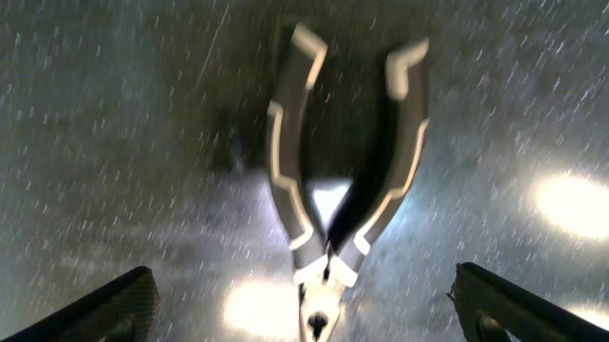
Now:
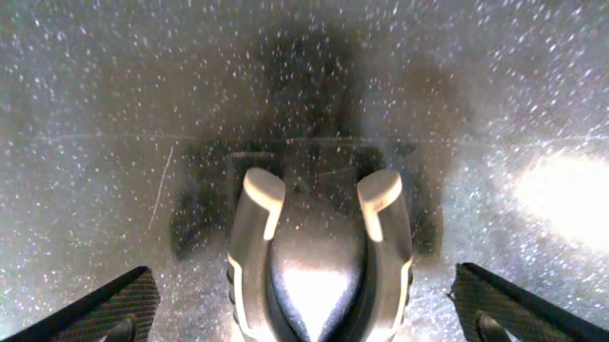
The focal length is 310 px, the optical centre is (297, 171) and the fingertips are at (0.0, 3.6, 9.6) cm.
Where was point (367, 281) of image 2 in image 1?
[384, 152]
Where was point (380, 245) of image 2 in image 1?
[402, 106]
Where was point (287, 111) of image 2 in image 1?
out of view
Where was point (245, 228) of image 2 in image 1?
[291, 71]
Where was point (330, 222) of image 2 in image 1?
[357, 96]
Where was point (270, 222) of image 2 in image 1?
[313, 70]
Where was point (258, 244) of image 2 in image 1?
[301, 90]
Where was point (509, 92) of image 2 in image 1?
out of view
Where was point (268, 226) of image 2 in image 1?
[311, 73]
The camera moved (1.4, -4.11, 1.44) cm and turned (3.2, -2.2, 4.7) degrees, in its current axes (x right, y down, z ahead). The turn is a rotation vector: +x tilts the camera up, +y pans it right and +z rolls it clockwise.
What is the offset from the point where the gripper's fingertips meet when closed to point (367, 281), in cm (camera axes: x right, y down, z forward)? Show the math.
Same point in image 1: (384, 152)
Lens distortion: small
Without the rotation = (384, 152) rotated by (-3.2, 2.2, -4.7) degrees = (396, 162)
Shift in y = 162 - 281 = -119 px
Pixels from centre = 162 - 171 = -9 px
Depth = (focal length · move down - pixels from centre · move ahead) / shift = (310 · (-4.11) - (-9) · 1.44) / (-119) = (-1274.1 - (-12.96)) / (-119) = -1261.14 / (-119) = 10.6 cm
Right of the camera = (x - centre x) · depth / focal length = (367 - 297) · 10.6 / 310 = 2.4 cm
Down from the camera = (y - centre y) · depth / focal length = (281 - 171) · 10.6 / 310 = 3.8 cm
Offset = (right, down, depth) - fingertips = (2.4, 3.8, 10.6) - (0.0, 3.6, 9.6) = (2.4, 0.2, 1.0) cm
Between the fingers? maybe
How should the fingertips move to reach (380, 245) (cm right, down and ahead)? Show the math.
Same point in image 1: (402, 106)
Lens distortion: small
Without the rotation = (402, 106) rotated by (-3.2, 2.2, -4.7) degrees = (409, 114)
Shift in y = 114 - 245 = -131 px
Pixels from centre = 114 - 171 = -57 px
Depth = (focal length · move down - pixels from centre · move ahead) / shift = (310 · (-4.11) - (-57) · 1.44) / (-131) = (-1274.1 - (-82.08)) / (-131) = -1192.02 / (-131) = 9.1 cm
Right of the camera = (x - centre x) · depth / focal length = (380 - 297) · 9.1 / 310 = 2.4 cm
Down from the camera = (y - centre y) · depth / focal length = (245 - 171) · 9.1 / 310 = 2.2 cm
Offset = (right, down, depth) - fingertips = (2.4, 2.2, 9.1) - (0.0, 3.6, 9.6) = (2.4, -1.4, -0.5) cm
Between the fingers? maybe
